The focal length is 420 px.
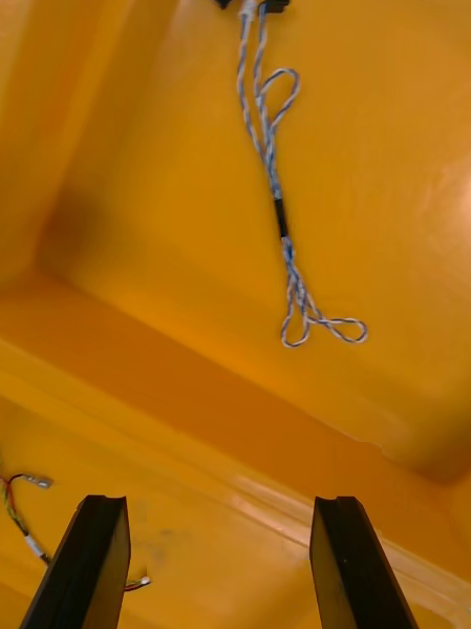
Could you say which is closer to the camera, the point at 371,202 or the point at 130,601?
the point at 371,202

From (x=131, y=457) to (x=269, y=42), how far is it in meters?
0.20

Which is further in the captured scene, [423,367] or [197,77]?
[423,367]

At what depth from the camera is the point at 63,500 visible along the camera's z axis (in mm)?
310

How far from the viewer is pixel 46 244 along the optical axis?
9.00 inches

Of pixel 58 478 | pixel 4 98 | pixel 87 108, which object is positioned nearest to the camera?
pixel 4 98

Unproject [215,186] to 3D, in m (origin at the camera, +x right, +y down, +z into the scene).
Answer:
(-0.010, -0.065, 0.210)

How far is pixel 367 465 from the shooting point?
255mm

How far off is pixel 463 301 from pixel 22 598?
42.8 centimetres

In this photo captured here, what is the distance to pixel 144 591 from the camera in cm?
34.7

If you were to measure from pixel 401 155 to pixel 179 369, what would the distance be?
15.7cm

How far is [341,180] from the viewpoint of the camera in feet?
0.67

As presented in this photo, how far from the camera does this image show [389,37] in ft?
0.58

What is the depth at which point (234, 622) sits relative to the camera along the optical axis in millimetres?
355

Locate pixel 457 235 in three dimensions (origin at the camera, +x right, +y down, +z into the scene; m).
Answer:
(0.112, -0.040, 0.210)

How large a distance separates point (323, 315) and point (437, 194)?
0.272 ft

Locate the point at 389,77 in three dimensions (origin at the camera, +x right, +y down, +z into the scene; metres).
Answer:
(0.069, -0.106, 0.184)

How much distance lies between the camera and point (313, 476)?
221 mm

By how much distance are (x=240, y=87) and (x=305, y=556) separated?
318mm

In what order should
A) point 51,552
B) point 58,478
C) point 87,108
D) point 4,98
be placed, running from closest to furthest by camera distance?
point 4,98 → point 87,108 → point 58,478 → point 51,552

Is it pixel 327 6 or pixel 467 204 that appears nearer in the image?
pixel 327 6

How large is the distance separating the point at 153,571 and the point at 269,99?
35.2 cm

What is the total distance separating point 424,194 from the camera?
0.20 metres
